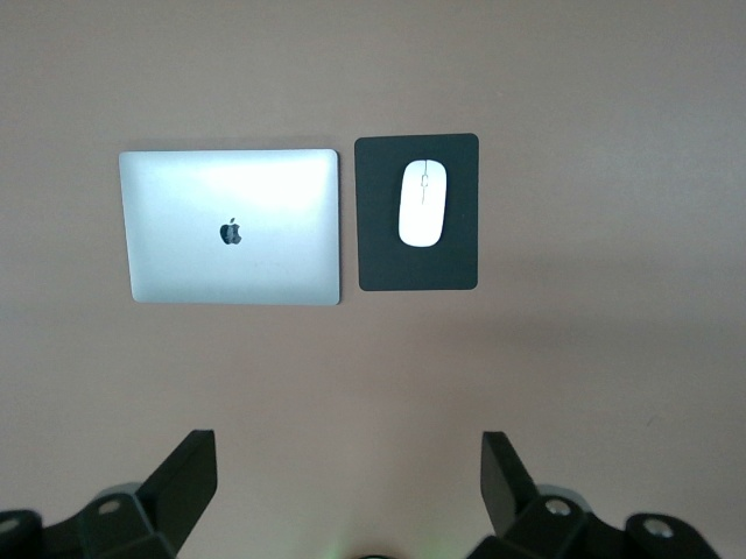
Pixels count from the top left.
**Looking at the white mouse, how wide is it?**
0.057 m

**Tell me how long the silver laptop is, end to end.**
0.306 m

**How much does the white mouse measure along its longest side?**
0.113 m

